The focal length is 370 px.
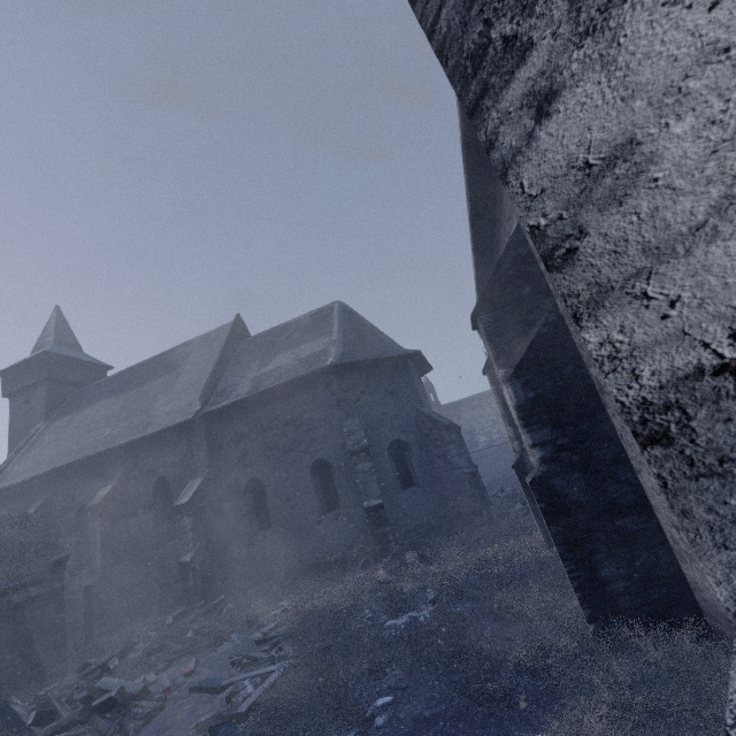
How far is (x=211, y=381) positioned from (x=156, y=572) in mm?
7762

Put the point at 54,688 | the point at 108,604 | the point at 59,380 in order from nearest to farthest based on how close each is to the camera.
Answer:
the point at 54,688
the point at 108,604
the point at 59,380

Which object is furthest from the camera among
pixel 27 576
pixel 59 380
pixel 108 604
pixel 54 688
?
pixel 59 380

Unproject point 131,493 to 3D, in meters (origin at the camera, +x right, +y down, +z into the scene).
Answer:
(-9.93, 5.29, 15.46)

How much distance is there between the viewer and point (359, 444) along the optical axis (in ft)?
40.6

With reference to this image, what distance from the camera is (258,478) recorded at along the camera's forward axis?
1445 cm

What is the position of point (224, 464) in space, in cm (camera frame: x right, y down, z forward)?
(-576, 387, 1481)

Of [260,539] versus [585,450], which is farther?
[260,539]

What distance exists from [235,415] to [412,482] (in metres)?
7.60

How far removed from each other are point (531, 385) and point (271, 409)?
37.3 ft

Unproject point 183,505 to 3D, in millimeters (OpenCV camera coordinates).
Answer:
(-6575, 4896, 13109)

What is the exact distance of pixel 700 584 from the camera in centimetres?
398

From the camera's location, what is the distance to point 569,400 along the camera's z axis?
16.5ft

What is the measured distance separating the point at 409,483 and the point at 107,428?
14.7 metres

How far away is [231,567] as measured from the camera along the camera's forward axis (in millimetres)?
13828

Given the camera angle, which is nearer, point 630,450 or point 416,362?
point 630,450

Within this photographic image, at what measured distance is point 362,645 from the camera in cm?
621

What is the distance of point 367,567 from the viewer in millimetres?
11555

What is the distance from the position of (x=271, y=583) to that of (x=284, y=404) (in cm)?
646

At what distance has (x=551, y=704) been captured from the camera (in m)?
4.18

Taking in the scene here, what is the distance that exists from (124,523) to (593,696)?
1715 centimetres

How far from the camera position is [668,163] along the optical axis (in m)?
0.72
